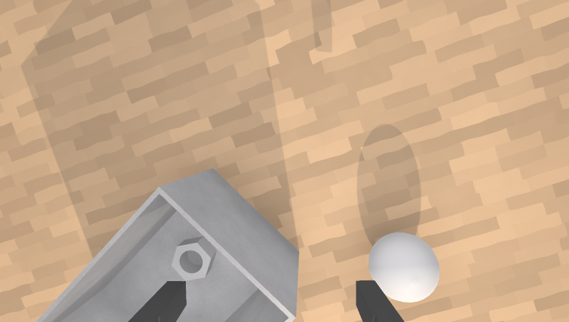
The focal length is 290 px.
### how much farther is the bin at (x=154, y=249) compared to the ball at (x=404, y=267)
(Unit: cm)
5.0 centimetres

### If you measured straight from the bin at (x=154, y=249) to the nut at (x=187, y=265) with a ruler, what would you get (cm)?
3.0 centimetres

### Checking: how far is the surface at (x=198, y=137) from the surface at (x=90, y=32) (cm)?
11.0 centimetres

### How far back from the lens is the nut at (x=187, y=265) (cm)?
21.2 centimetres

